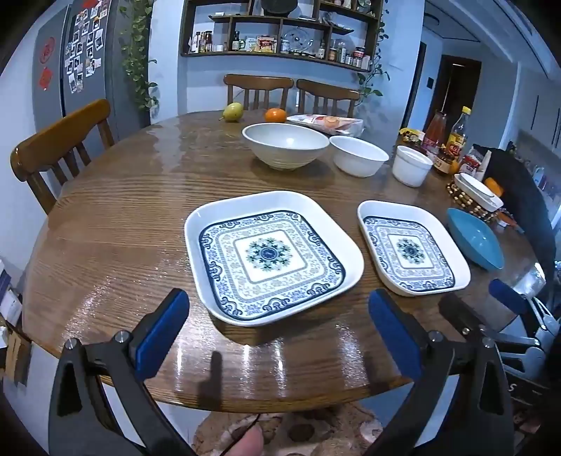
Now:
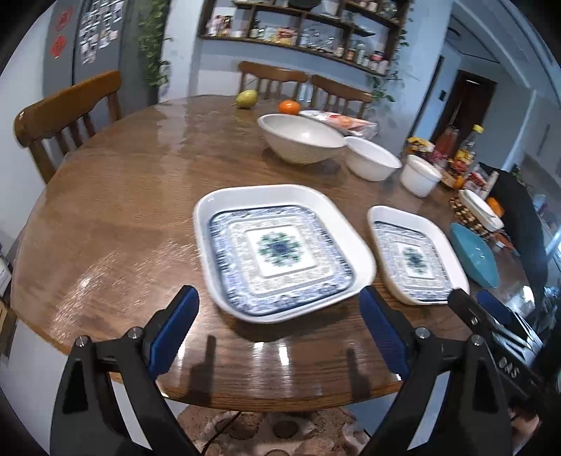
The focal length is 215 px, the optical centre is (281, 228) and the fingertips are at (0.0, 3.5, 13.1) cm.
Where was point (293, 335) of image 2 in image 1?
[285, 336]
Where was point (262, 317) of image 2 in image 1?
[253, 321]
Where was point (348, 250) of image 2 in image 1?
[337, 249]
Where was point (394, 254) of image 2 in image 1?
[387, 247]
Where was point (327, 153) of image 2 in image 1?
[312, 155]
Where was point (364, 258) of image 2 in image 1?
[354, 255]
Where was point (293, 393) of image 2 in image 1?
[287, 393]
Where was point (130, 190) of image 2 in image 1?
[127, 213]
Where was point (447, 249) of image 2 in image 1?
[445, 237]
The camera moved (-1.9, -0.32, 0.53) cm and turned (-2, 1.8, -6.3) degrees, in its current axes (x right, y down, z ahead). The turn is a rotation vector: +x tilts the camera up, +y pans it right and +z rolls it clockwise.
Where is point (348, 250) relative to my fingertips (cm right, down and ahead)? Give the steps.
Same point in image 1: (337, 249)
Lens distortion: small
Without the rotation = (337, 249) rotated by (2, -1.8, 6.3) degrees = (327, 247)
Disparity in x = 327 - 348 = -21 px
Pixels from centre = 327 - 281 = 46 px
Depth = (focal length × move right - pixels from centre × move ahead) / disparity = (215 × (-1.9) - 46 × 0.53) / (-21) = (-408.5 - 24.38) / (-21) = -432.88 / (-21) = 20.6 cm
Right of the camera ≈ 6.6 cm
Down from the camera ≈ 2.2 cm
From the fingertips = (right, down, depth) - fingertips = (6.6, 2.2, 20.6) - (0.0, 3.5, 13.1) = (6.6, -1.3, 7.5) cm
Would closing now pinch that exact spot? no
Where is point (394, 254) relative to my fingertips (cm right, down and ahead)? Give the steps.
Same point in image 1: (387, 247)
Lens distortion: too large to triangulate
Estimated depth ≈ 22.8 cm
Right of the camera ≈ 13.2 cm
Down from the camera ≈ 3.0 cm
From the fingertips = (right, down, depth) - fingertips = (13.2, 3.0, 22.8) - (0.0, 3.5, 13.1) = (13.2, -0.5, 9.7) cm
Would closing now pinch that exact spot? no
